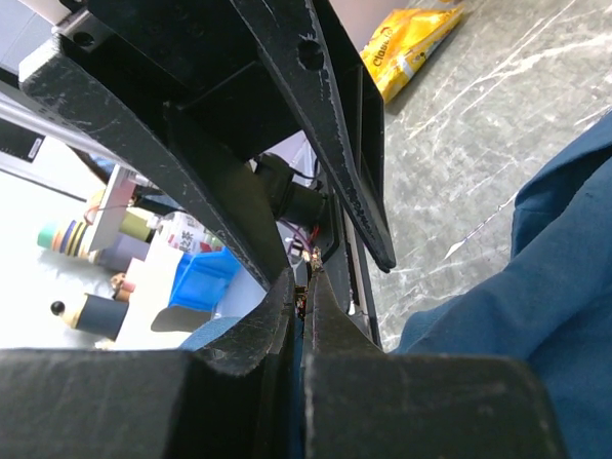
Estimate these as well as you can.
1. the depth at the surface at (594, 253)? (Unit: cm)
17.6 centimeters.
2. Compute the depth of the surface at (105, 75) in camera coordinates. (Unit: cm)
12.9 centimeters.
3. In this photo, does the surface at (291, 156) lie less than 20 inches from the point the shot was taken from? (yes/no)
No.
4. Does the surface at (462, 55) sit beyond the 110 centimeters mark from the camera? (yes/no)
No.
